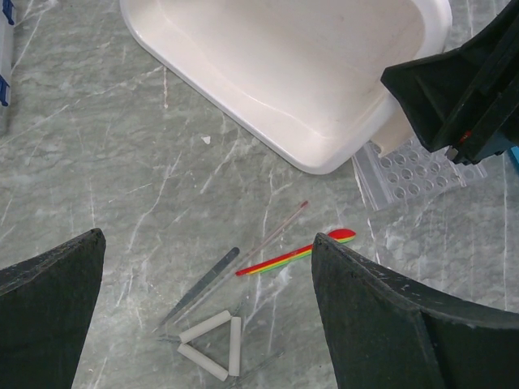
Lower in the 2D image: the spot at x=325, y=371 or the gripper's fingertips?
the spot at x=325, y=371
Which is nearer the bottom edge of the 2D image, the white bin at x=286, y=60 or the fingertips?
the fingertips
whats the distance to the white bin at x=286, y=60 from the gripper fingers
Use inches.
12.1 inches
